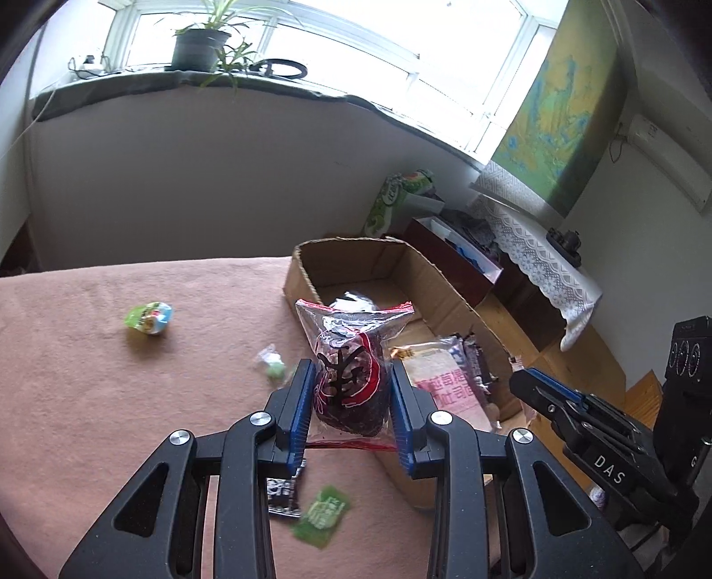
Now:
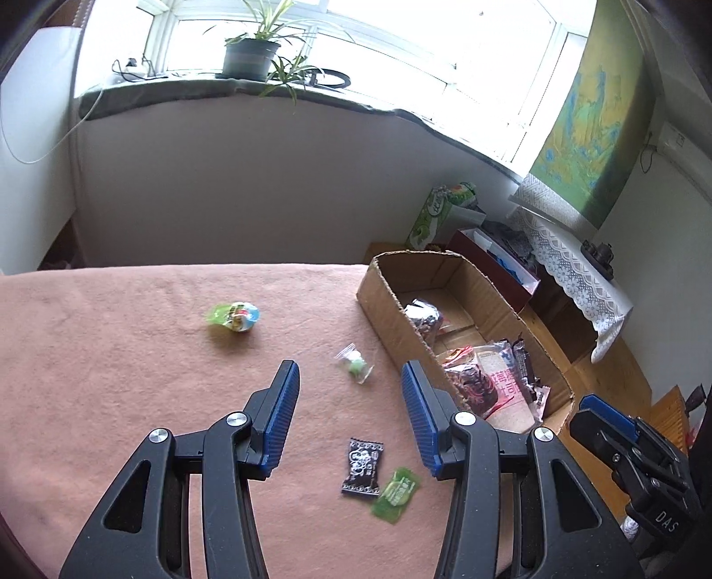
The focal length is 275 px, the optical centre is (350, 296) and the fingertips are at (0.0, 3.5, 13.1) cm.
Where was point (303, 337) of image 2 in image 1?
[220, 338]
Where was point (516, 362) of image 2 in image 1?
[468, 359]
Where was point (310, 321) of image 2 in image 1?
[229, 320]
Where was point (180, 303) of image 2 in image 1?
[101, 305]
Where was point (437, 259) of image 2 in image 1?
[376, 247]
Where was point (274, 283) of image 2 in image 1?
[196, 280]
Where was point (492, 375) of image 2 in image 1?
[436, 377]
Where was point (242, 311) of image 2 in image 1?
[155, 312]
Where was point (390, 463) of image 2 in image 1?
[315, 480]
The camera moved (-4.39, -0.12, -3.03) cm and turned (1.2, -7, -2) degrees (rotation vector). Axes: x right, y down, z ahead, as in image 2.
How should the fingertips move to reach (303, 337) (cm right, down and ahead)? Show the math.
Same point in image 1: (220, 338)
Lens distortion: too large to triangulate
Depth ≈ 26.7 cm
Right of the camera = (x - centre x) × depth / focal length = (303 - 350) × 26.7 / 275 = -4.6 cm
Down from the camera = (y - centre y) × depth / focal length = (337 - 296) × 26.7 / 275 = 4.0 cm
From the fingertips = (right, down, depth) - fingertips = (-4.6, 4.0, 26.7) - (0.0, 3.5, 13.1) = (-4.6, 0.5, 13.6) cm
Would closing now pinch that exact spot? no
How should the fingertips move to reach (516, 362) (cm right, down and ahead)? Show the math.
Same point in image 1: (468, 359)
Lens distortion: too large to triangulate
Depth ≈ 26.0 cm
Right of the camera ≈ 18.6 cm
Down from the camera ≈ 7.3 cm
From the fingertips = (right, down, depth) - fingertips = (18.6, 7.3, 26.0) - (0.0, 3.5, 13.1) = (18.6, 3.8, 12.9) cm
Would closing now pinch that exact spot? no
